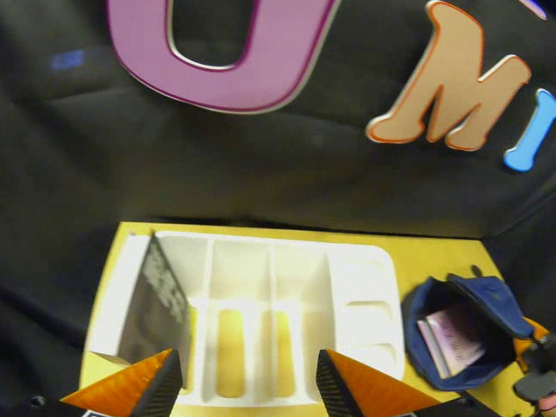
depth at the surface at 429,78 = 32.3 centimetres
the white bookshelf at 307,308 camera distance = 43.4 centimetres
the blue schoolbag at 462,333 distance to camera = 42.8 centimetres
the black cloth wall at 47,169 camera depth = 33.8 centimetres
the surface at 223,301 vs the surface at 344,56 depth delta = 15.5 centimetres
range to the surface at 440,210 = 61.9 centimetres
